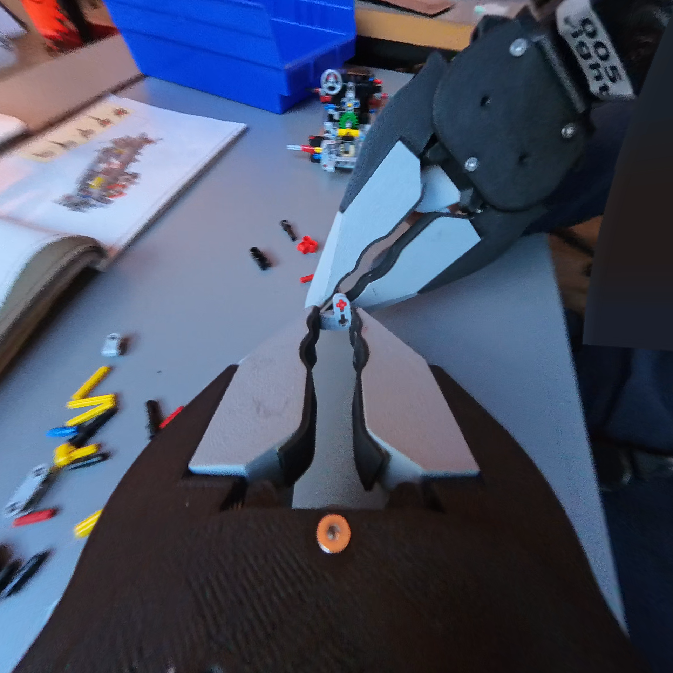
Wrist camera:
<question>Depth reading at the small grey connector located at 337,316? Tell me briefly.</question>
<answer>From the lens, the small grey connector located at 337,316 is about 5.4 inches away.</answer>
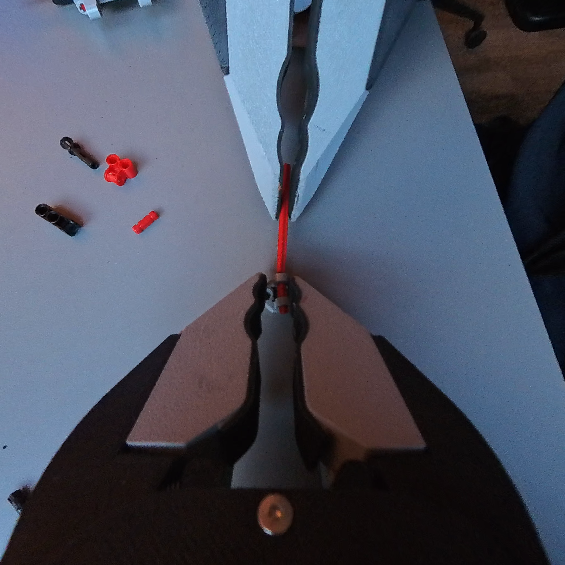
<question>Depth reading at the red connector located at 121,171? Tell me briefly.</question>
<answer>From the lens, the red connector located at 121,171 is about 6.8 inches away.</answer>
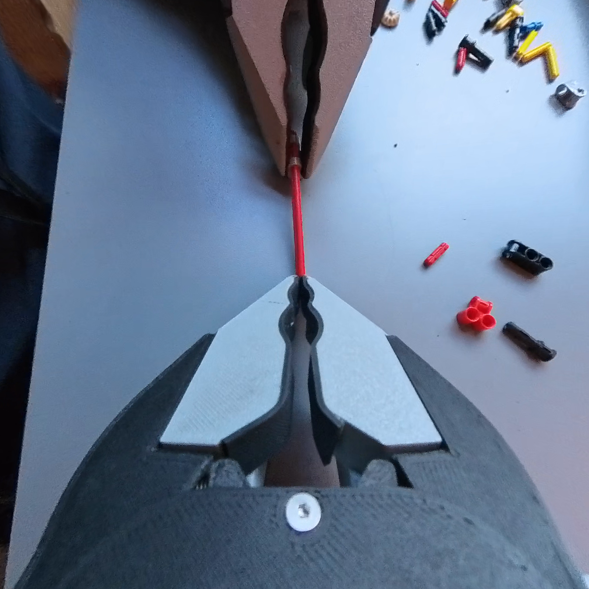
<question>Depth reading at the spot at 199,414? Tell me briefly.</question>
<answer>From the lens, the spot at 199,414 is about 2.7 inches away.</answer>
